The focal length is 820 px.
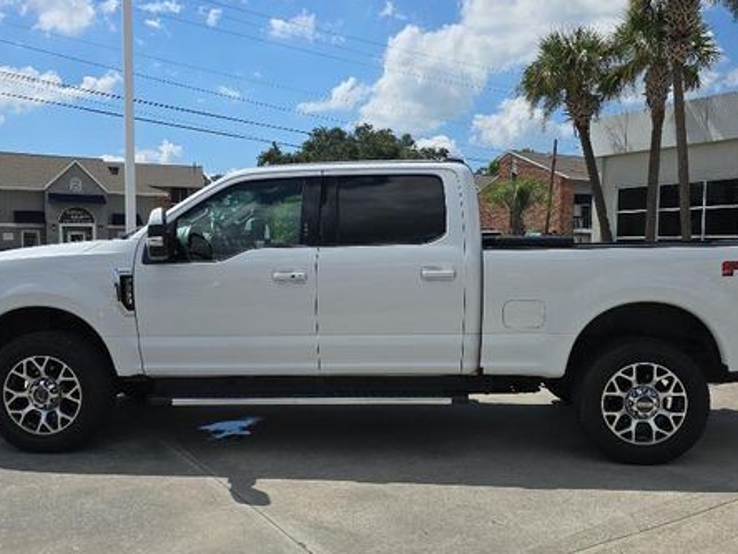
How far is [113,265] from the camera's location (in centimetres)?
577

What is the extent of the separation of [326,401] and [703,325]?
2631 mm

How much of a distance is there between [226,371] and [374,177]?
5.64 ft

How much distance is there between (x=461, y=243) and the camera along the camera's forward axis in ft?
18.4

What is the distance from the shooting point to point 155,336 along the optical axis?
5.75m

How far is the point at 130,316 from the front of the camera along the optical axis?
18.8ft

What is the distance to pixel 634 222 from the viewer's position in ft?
82.0

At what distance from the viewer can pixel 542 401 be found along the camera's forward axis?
772 cm

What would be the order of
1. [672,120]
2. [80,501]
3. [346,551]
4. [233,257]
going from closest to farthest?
[346,551]
[80,501]
[233,257]
[672,120]

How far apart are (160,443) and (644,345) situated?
356 cm

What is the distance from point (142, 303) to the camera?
18.8 ft

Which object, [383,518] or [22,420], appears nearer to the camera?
[383,518]

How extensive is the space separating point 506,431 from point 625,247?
185 cm

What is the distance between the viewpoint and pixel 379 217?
5765 mm

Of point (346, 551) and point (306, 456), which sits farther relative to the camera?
point (306, 456)

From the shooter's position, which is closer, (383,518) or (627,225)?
(383,518)

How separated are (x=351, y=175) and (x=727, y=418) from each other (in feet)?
13.0

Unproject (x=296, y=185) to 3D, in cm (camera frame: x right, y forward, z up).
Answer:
(-51, 585, 65)

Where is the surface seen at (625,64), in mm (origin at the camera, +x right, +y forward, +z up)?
(6357, 20355, 5260)

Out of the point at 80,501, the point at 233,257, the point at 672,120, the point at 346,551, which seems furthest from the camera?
the point at 672,120

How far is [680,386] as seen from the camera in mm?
5432

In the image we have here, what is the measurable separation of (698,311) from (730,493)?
119cm

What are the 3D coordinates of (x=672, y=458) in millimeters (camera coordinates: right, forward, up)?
(2064, 5511, -1233)
